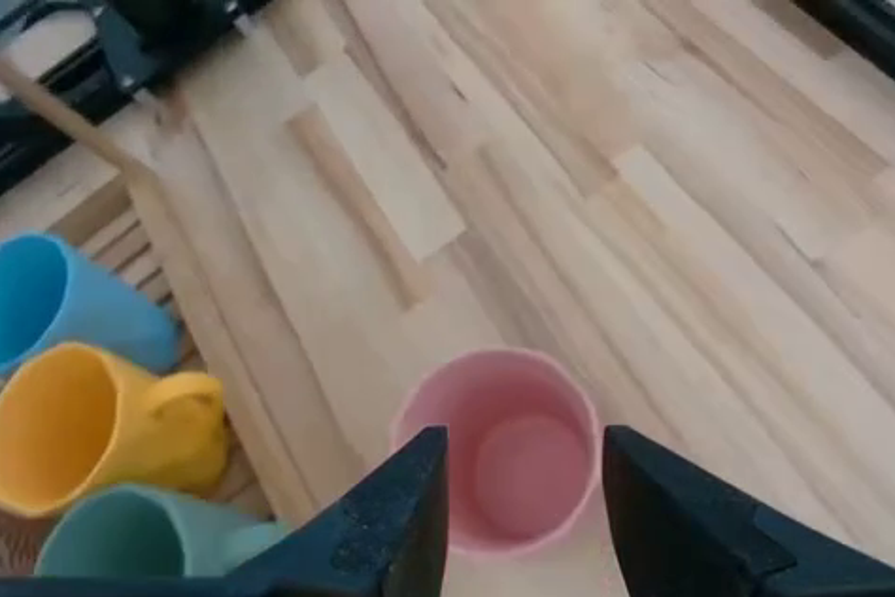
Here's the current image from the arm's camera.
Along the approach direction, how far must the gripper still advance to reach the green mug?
0.160 meters

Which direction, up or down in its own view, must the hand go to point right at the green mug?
down

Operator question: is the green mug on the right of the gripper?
no

